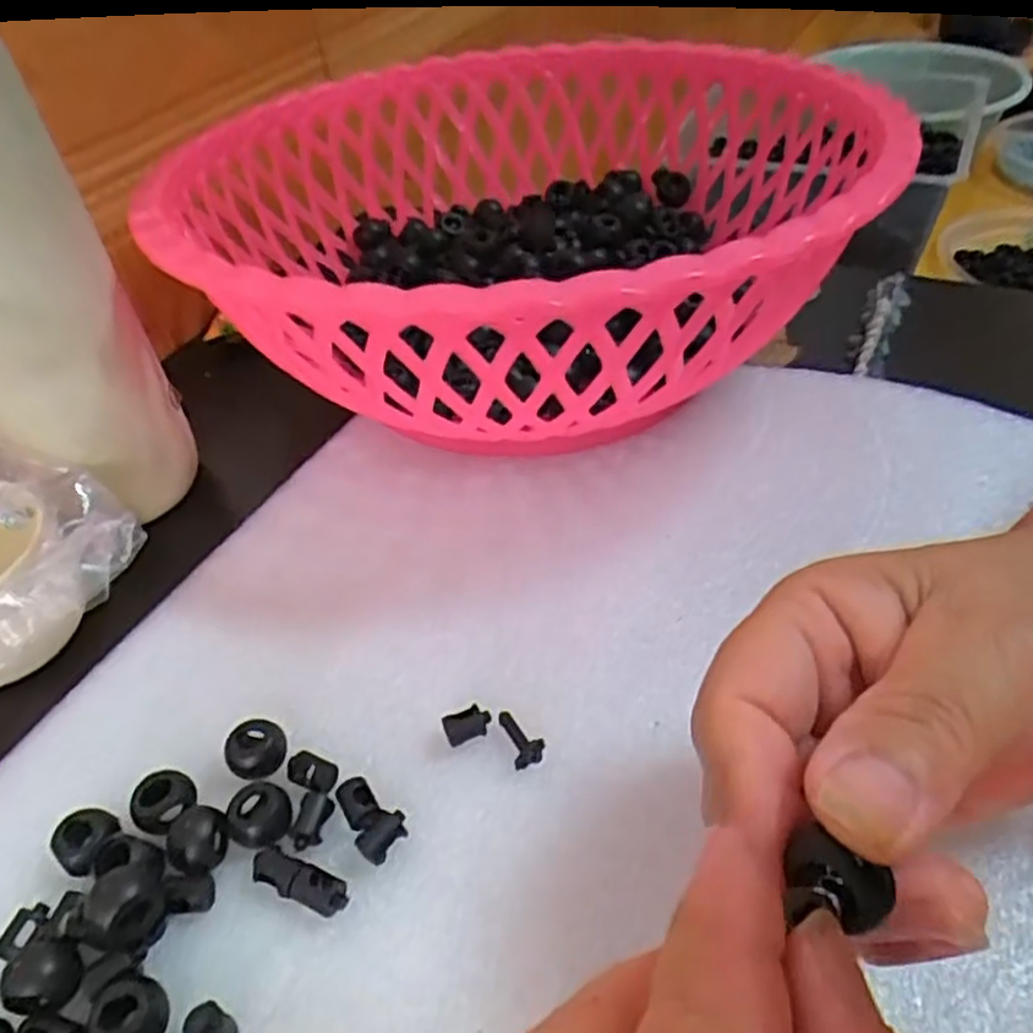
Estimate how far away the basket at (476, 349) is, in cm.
38.2
